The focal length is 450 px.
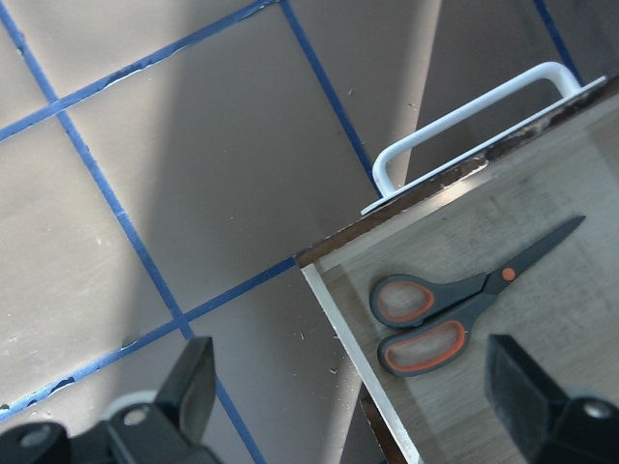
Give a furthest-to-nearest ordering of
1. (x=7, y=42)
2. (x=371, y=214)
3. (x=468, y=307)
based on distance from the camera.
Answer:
(x=7, y=42) > (x=468, y=307) > (x=371, y=214)

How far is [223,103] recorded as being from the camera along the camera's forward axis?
450 millimetres

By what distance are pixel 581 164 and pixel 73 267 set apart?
467 millimetres

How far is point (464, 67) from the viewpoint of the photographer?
0.472 m

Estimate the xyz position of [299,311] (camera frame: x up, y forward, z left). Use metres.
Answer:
(-0.083, 0.464, 0.018)

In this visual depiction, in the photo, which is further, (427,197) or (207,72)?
(207,72)

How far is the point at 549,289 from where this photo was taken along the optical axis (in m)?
0.365

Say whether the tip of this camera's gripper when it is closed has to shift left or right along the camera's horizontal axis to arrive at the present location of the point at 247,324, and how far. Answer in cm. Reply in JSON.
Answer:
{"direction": "left", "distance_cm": 8.3}

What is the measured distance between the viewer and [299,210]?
1.512 feet

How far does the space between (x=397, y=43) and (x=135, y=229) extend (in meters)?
0.325

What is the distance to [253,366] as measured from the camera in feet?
1.516

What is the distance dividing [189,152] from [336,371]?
0.883 ft

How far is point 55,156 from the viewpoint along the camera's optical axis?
17.24 inches

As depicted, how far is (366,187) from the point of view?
0.466 metres

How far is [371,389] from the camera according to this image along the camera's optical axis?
0.324 m

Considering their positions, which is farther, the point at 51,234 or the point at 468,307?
the point at 51,234

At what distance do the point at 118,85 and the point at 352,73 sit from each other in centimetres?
23.2

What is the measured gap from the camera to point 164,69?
17.48 inches

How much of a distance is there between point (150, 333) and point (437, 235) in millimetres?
295

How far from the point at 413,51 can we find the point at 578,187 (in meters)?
0.213

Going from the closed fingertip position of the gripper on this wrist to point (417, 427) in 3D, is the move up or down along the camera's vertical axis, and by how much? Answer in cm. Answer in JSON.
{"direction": "down", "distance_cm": 11.6}

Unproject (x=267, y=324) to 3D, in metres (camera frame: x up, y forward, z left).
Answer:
(-0.096, 0.462, 0.051)

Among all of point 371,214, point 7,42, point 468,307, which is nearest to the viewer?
point 371,214

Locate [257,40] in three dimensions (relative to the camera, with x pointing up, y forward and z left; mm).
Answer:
(190, 451, 59)

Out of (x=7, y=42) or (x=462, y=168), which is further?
(x=7, y=42)

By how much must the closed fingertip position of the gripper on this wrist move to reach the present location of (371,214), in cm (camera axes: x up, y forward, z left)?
(5.0, 14.0, -2.5)

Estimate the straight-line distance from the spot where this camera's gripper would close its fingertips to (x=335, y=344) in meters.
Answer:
0.320
